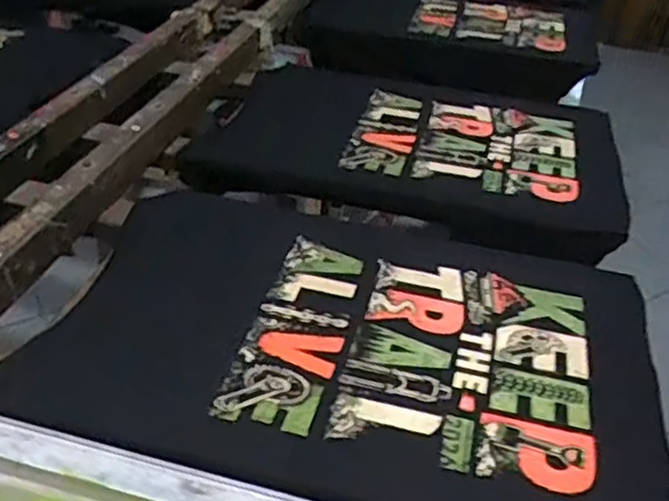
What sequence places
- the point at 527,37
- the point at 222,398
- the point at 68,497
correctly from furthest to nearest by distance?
the point at 527,37, the point at 222,398, the point at 68,497

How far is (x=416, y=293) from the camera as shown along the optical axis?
0.805 m

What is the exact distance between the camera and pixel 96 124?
1125 mm

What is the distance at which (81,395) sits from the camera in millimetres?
836

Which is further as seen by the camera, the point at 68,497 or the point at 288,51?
the point at 288,51

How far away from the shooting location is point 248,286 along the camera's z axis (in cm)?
91.3

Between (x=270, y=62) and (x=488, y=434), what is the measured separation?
1046 mm

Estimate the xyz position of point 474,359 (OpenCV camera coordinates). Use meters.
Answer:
(0.145, 0.113, 0.718)

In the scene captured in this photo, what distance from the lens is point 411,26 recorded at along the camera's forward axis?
1.571m

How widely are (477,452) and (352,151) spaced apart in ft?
1.779

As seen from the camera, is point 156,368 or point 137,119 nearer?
point 156,368

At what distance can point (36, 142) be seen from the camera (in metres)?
0.970

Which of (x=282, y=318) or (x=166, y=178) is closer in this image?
(x=282, y=318)

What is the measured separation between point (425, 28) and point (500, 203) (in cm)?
69.9

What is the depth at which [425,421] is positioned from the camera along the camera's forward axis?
64.8 cm

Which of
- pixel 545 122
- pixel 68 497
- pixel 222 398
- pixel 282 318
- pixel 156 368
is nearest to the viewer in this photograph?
pixel 68 497

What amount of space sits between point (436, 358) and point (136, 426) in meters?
0.387

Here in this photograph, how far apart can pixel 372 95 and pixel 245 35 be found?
307 mm

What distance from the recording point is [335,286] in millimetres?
801

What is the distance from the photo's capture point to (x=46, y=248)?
79.8cm

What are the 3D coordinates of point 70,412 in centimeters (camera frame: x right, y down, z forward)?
(-31.6, 19.4, 82.9)

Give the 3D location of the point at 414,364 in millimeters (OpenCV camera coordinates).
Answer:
(81, 116, 705)

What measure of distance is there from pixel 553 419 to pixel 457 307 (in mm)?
167
